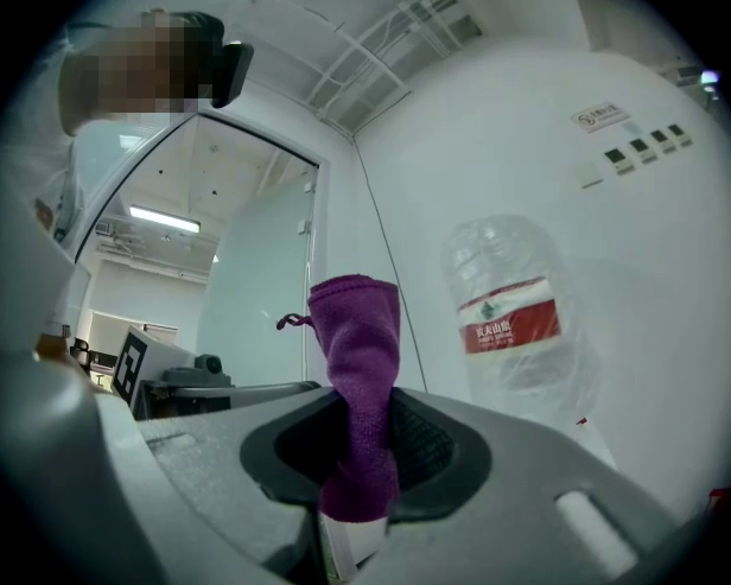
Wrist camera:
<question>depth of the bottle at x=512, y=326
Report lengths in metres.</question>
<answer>0.235 metres</answer>
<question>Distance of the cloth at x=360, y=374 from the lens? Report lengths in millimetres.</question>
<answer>94 millimetres</answer>
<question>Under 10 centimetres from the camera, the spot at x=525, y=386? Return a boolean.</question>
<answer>false</answer>
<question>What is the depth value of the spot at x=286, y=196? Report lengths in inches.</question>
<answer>41.8 inches</answer>
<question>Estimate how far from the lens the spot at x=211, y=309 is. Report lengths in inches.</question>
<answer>36.3 inches</answer>
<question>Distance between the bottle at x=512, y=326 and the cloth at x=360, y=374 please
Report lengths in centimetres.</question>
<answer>27.7 centimetres</answer>
